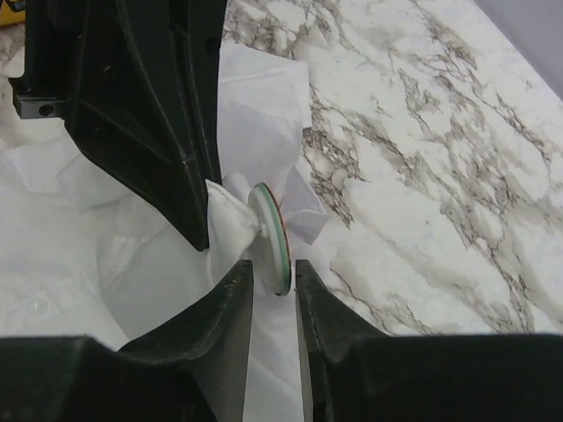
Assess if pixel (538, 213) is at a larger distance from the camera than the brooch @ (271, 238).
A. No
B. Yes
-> B
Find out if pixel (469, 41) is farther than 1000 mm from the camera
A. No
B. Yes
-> A
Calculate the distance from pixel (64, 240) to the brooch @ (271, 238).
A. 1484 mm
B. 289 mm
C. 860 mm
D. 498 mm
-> B
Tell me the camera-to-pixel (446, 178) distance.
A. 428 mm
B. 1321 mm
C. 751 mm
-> A
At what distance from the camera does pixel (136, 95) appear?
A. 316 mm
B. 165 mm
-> B
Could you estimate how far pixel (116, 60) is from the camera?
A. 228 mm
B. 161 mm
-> B
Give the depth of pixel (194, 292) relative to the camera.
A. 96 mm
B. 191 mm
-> B
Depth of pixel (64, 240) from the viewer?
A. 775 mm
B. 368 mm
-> B
